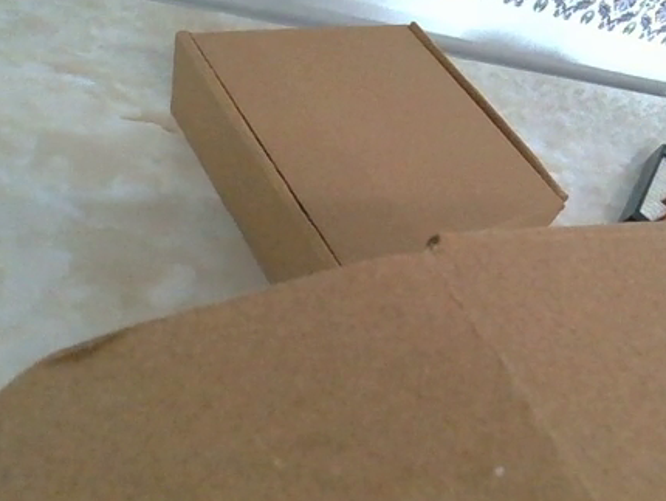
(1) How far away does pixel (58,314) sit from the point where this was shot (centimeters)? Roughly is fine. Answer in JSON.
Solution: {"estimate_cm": 24}
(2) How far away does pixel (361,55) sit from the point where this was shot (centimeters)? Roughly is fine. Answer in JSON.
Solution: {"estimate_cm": 34}
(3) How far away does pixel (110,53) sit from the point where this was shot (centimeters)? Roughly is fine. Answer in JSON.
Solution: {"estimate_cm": 35}
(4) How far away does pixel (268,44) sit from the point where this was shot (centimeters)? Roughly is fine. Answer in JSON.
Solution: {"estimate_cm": 32}
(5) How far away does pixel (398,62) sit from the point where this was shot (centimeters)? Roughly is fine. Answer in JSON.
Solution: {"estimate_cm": 35}
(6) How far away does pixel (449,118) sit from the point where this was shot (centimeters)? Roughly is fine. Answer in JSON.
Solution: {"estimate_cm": 33}
